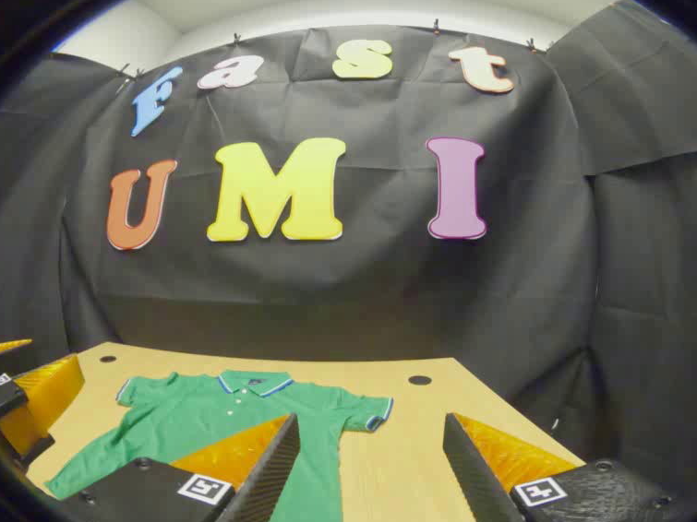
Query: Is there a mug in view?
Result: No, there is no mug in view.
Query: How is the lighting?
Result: Bright and fairly even.
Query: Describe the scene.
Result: A green polo shirt with a blue and white trimmed collar lies on a light wooden table, with black and orange gripper fingers in the foreground. Behind the table hangs a black cloth with colorful letters spelling "Fast UMI".
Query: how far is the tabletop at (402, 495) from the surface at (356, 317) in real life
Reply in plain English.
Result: approx 51.0cm
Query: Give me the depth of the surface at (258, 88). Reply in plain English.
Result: Looks like 81.0cm.
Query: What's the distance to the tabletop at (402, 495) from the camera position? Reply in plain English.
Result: Depth: 25.3cm.
